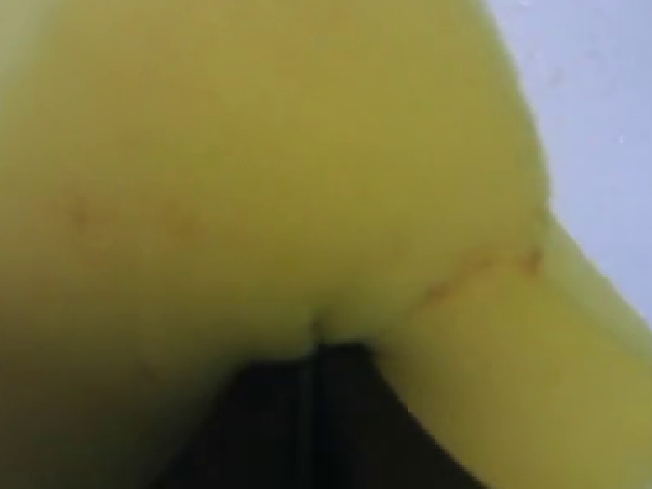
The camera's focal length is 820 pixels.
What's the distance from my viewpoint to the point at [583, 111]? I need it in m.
0.144 m
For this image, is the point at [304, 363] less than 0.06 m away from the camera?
no
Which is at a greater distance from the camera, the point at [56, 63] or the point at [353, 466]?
the point at [56, 63]
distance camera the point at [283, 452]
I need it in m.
0.085 m
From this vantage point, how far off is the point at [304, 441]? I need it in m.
0.109 m
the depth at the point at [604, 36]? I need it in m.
0.140 m
